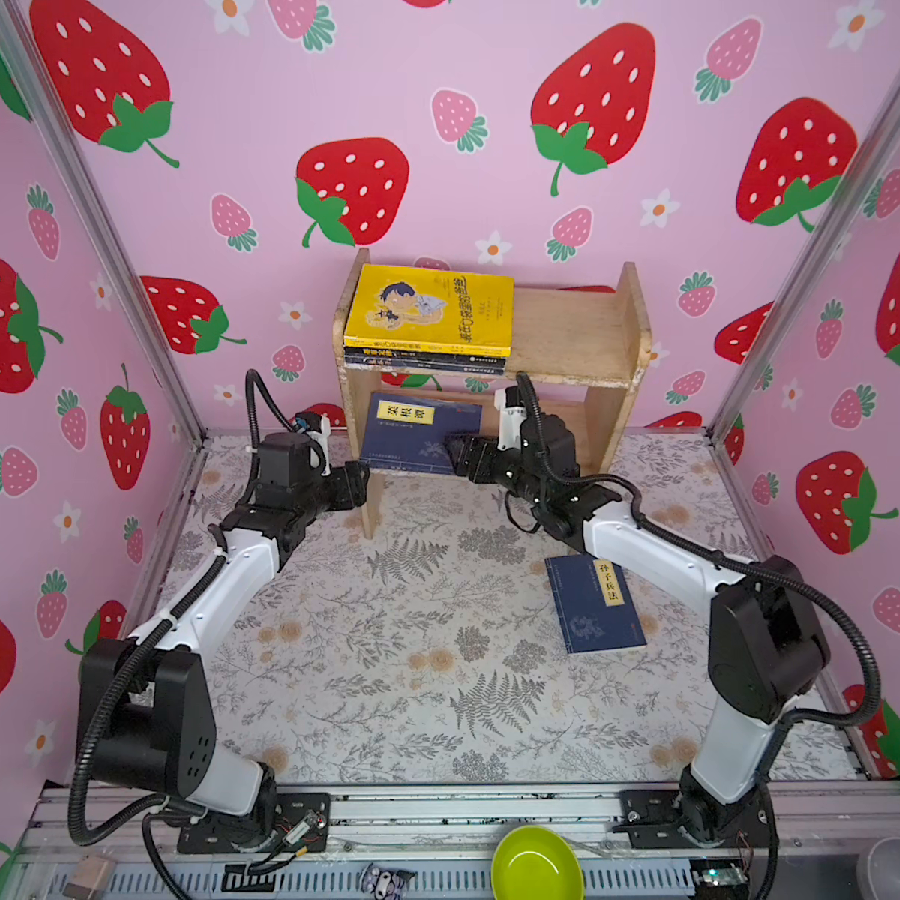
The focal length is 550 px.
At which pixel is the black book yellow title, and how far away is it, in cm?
(431, 361), 70.8 cm
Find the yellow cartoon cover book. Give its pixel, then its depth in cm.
(414, 309), 72.2 cm
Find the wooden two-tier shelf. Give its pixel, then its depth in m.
(590, 338), 0.752 m
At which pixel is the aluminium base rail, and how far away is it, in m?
(629, 843), 0.740 m
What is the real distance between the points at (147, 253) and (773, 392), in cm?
120.8
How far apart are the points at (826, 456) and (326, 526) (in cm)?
90.7
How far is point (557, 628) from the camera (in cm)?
94.0
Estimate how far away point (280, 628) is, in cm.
94.4
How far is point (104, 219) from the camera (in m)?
0.883
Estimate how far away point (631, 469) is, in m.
1.180
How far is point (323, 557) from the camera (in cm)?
103.6
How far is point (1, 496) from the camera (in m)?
0.710
